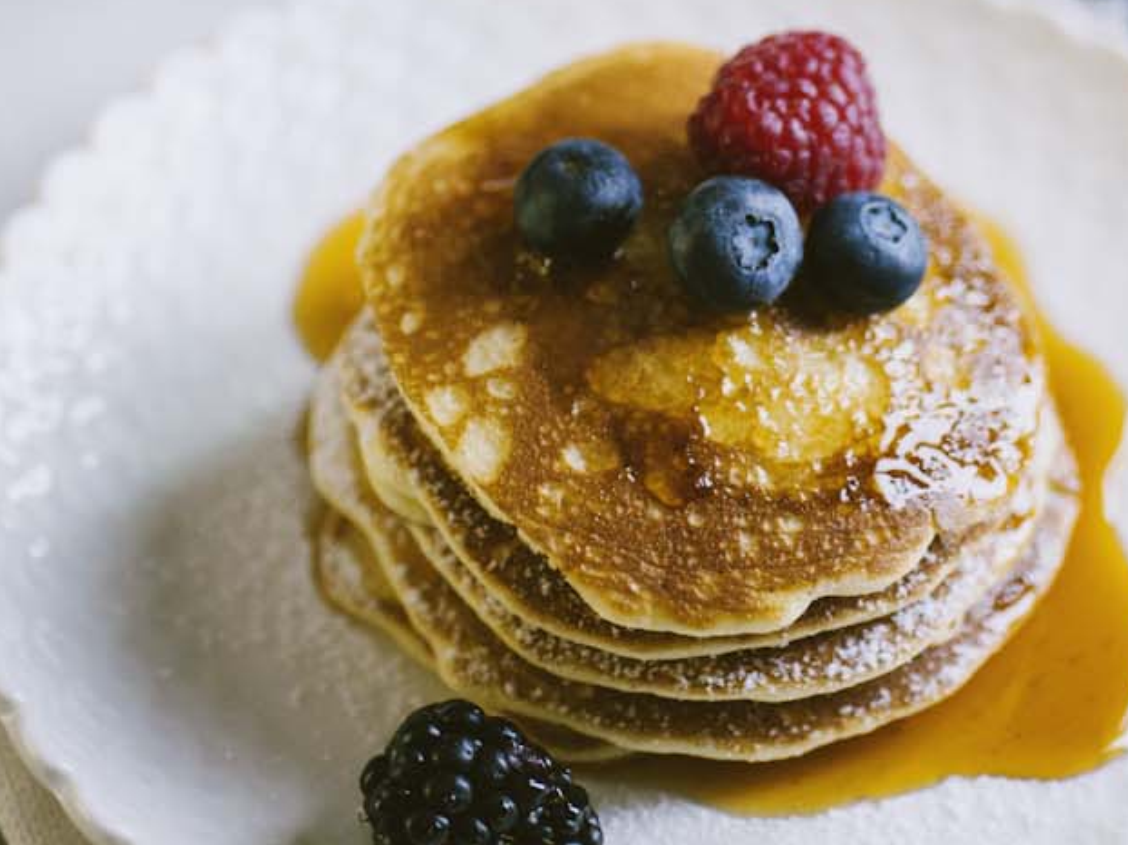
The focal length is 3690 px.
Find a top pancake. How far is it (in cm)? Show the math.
Location: (680, 385)
Edges: (365, 231), (1007, 514)
Apparent size = sqrt((1007 - 365)**2 + (514 - 231)**2) = 702 px
Actual size ~ 9.3 cm
Depth = focal length * actual size / apparent size = 3690 * 9.3 / 702 = 48.9 cm
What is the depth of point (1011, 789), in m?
0.48
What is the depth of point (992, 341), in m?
0.50
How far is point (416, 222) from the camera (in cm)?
50.5
